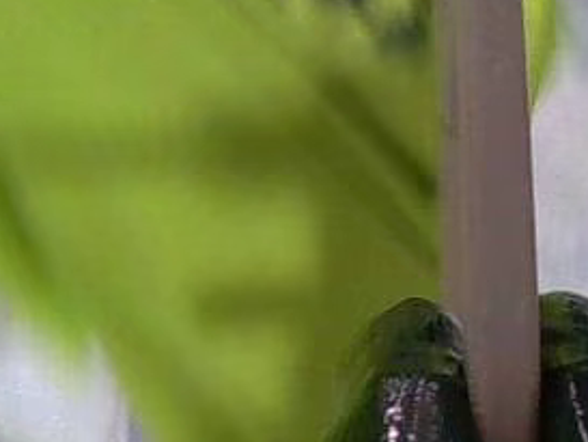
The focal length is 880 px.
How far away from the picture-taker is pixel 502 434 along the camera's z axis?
0.07 m

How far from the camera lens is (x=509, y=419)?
70mm

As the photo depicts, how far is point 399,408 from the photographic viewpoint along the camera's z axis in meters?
0.07

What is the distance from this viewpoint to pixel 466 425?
68 millimetres

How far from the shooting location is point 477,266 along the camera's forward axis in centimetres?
7.7

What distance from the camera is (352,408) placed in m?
0.07
